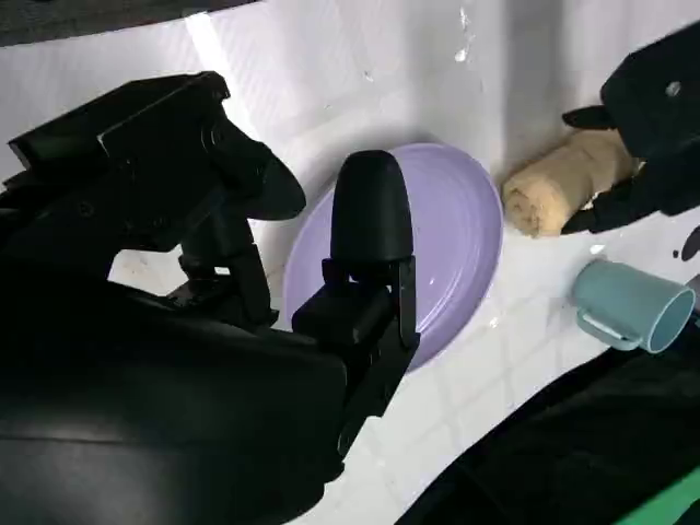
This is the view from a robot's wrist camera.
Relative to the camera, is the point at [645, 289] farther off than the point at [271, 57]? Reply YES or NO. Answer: YES
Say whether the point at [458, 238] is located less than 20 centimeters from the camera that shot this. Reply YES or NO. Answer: NO
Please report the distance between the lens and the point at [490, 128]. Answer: 34.7 centimeters
